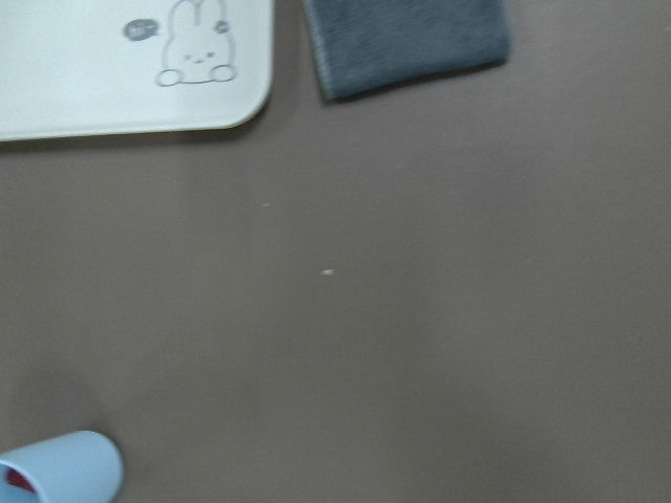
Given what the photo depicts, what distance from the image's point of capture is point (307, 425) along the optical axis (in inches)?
12.94

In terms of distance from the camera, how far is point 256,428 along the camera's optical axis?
1.100 ft

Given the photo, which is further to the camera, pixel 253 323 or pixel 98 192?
pixel 98 192

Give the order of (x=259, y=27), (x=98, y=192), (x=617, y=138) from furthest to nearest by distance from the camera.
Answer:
(x=98, y=192) > (x=259, y=27) > (x=617, y=138)

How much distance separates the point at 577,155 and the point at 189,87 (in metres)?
0.266

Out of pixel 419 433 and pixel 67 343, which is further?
pixel 67 343

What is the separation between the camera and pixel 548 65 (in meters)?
0.305

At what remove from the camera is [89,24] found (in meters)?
0.365

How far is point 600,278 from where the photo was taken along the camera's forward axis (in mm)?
298

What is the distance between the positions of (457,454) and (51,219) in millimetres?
338

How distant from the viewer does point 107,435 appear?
1.168 ft

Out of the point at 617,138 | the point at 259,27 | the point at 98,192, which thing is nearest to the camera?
the point at 617,138

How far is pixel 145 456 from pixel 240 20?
31.9cm

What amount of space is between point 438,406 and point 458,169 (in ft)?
0.505

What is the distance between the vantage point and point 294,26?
0.336 metres

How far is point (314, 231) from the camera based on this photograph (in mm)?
331

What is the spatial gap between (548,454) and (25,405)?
0.376m

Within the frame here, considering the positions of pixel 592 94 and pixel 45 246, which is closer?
pixel 592 94

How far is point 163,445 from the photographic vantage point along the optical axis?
34.8 cm

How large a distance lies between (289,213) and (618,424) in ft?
0.807

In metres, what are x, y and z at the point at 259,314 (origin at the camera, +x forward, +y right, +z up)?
(0.337, -0.054, -0.045)

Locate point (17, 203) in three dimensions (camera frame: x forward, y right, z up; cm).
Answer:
(37.5, -24.8, 3.6)

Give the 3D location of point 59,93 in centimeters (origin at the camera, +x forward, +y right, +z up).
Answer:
(36.7, -21.1, 11.9)
